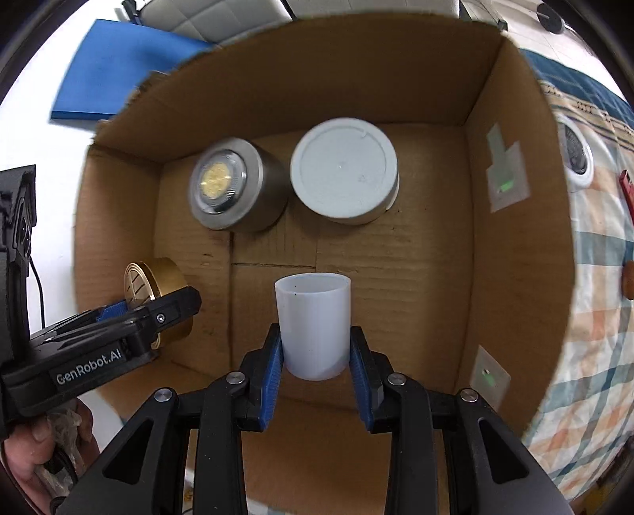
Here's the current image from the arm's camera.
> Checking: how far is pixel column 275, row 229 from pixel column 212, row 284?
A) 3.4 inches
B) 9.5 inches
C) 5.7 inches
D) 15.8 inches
A
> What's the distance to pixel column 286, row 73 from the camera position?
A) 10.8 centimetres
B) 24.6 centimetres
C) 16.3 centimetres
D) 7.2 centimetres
A
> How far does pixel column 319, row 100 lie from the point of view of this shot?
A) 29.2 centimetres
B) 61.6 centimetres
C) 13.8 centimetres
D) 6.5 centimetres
C
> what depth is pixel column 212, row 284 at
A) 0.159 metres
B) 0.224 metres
B
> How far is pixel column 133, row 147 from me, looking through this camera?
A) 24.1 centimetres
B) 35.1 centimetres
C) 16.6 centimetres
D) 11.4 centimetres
C
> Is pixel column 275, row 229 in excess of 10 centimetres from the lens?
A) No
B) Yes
B
